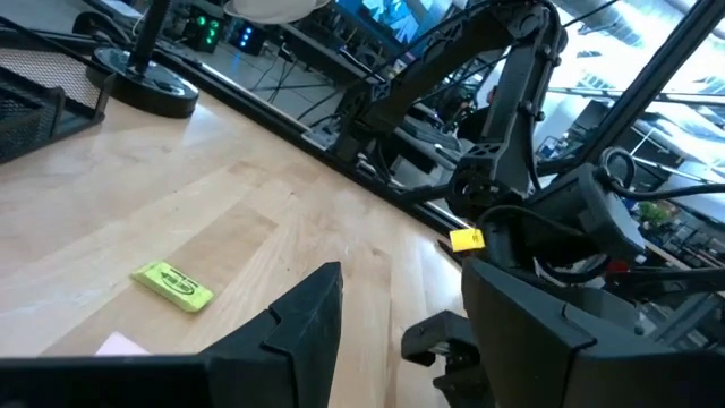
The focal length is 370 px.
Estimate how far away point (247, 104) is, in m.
0.639
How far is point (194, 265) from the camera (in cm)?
27.1
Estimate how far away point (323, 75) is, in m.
1.240
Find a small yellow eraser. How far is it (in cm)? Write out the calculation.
Pixel: (160, 277)
Edges: (144, 267), (204, 304)
Size in pixels = sqrt((204 - 144)^2 + (304 - 267)^2) = 70 px
True size ≈ 4.6 cm
Depth = focal length * true size / size in pixels = 370 * 4.6 / 70 = 24.3 cm
